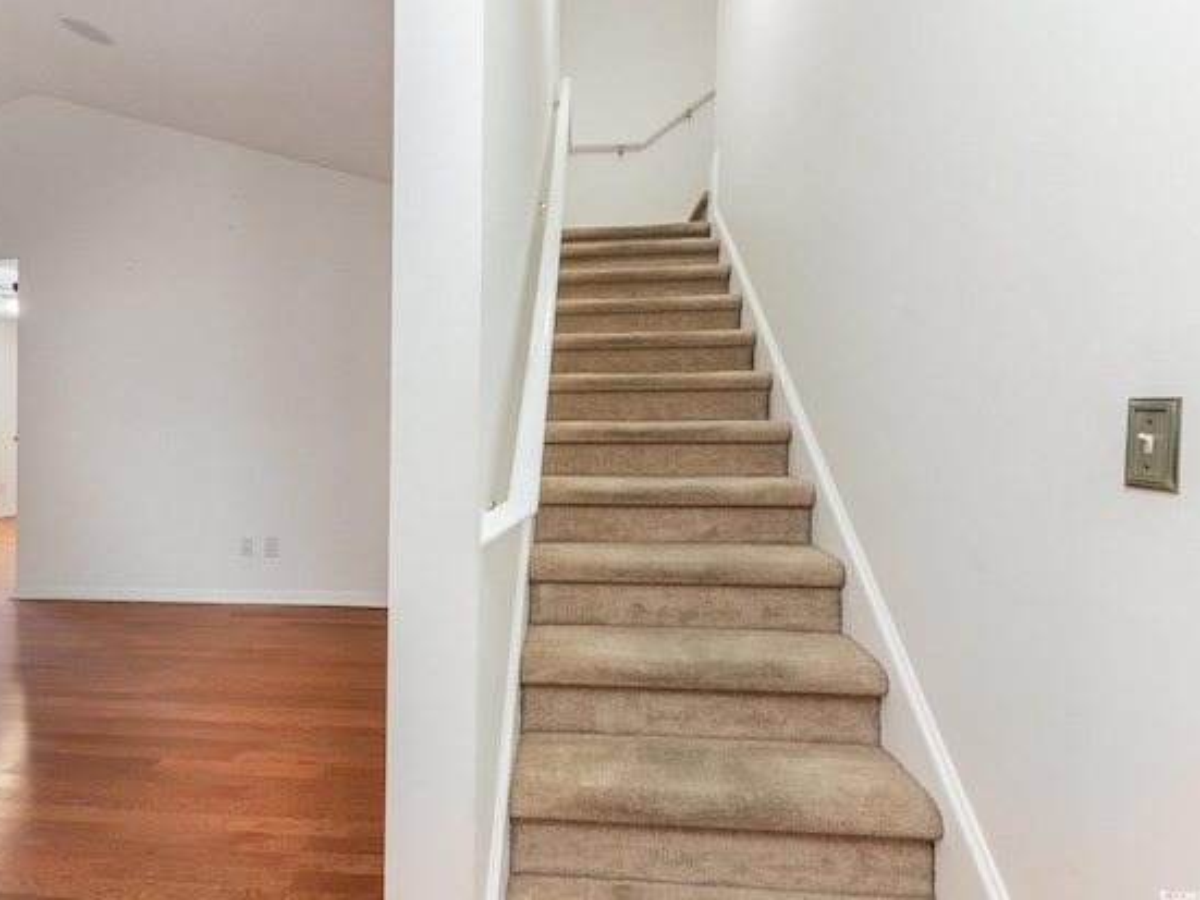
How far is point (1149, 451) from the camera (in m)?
0.88
